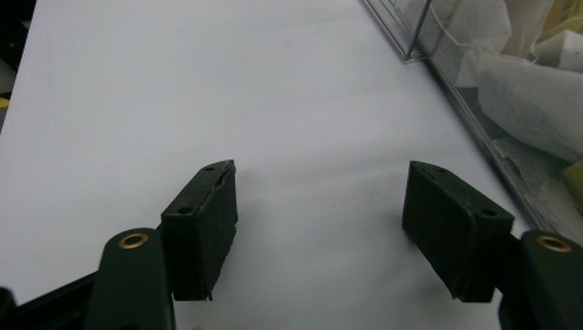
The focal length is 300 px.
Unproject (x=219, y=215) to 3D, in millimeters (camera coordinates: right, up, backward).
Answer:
(-19, -13, -78)

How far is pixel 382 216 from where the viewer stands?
109mm

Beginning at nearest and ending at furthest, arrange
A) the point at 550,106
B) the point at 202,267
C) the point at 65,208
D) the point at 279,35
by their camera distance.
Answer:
1. the point at 202,267
2. the point at 550,106
3. the point at 65,208
4. the point at 279,35

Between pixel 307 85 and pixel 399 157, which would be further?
pixel 307 85

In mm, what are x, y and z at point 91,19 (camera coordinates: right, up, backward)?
(-114, 83, -169)

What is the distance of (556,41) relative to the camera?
8.5cm

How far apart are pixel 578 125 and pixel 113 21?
21.2 cm

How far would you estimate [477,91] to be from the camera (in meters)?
0.117

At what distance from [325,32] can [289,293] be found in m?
0.131

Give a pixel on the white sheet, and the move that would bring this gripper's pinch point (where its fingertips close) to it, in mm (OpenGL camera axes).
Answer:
(139, 103), offset (-81, 35, -25)

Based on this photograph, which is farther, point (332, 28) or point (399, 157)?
point (332, 28)

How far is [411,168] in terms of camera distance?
88 millimetres

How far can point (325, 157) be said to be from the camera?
122 millimetres

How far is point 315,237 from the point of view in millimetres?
106

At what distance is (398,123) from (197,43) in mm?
110

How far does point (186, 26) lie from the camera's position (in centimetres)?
16.4

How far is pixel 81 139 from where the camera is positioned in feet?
0.420

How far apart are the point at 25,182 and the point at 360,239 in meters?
0.134
